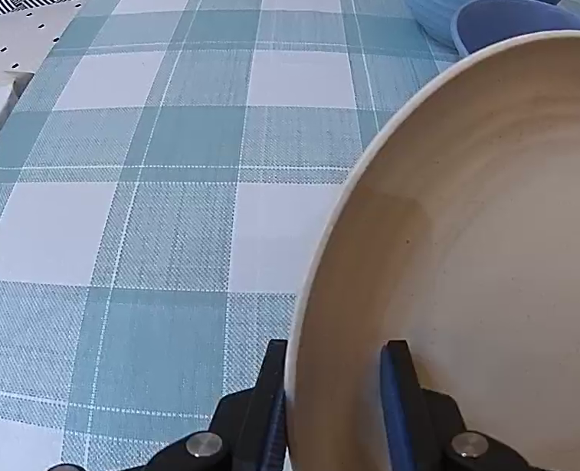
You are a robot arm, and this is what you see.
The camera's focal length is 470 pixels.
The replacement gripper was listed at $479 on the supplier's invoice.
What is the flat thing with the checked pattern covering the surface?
It looks like a checked tablecloth in teal and white.
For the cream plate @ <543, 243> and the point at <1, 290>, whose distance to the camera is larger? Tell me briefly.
The point at <1, 290> sits farther back.
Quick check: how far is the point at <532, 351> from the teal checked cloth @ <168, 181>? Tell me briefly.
0.312 m or so.
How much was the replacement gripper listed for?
The replacement gripper was listed at $479.
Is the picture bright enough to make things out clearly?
Yes, the scene is evenly lit and easy to make out, though the image is slightly soft.
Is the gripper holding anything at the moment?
Its fingers are on either side of the rim of a large beige round dish, but it isn't clear whether they have closed on it.
